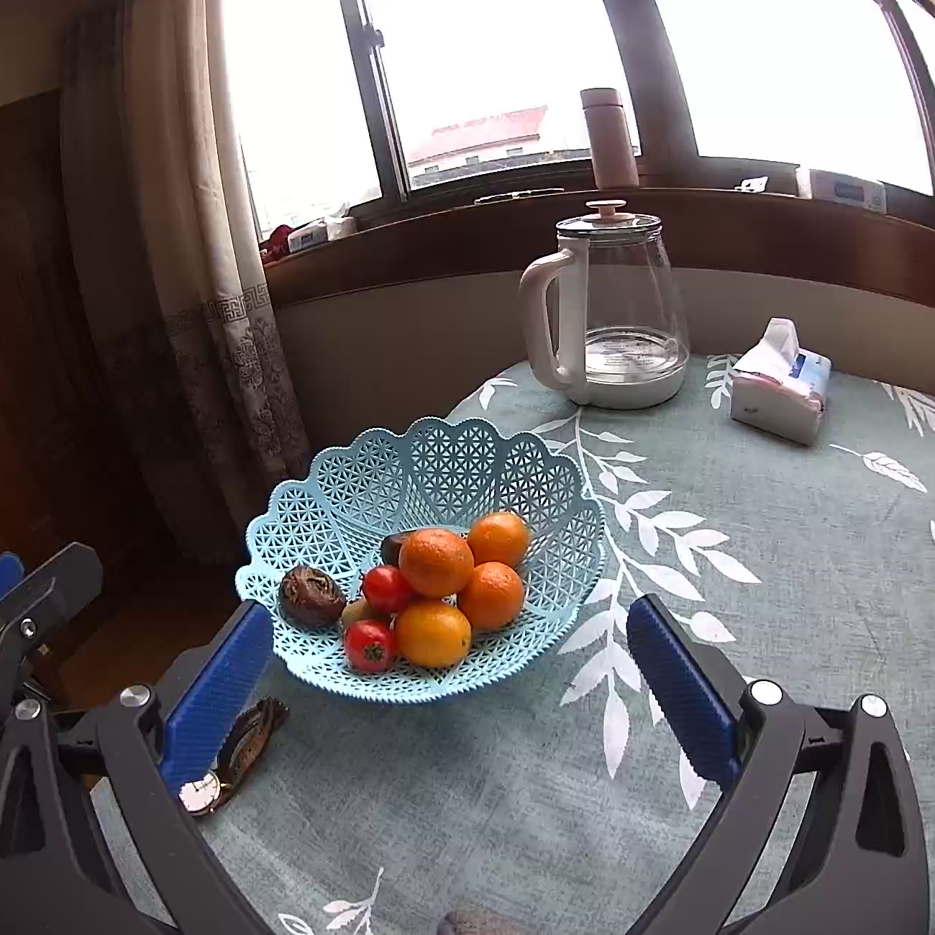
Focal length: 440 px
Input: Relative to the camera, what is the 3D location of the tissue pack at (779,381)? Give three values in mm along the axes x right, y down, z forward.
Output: 300, -85, 317
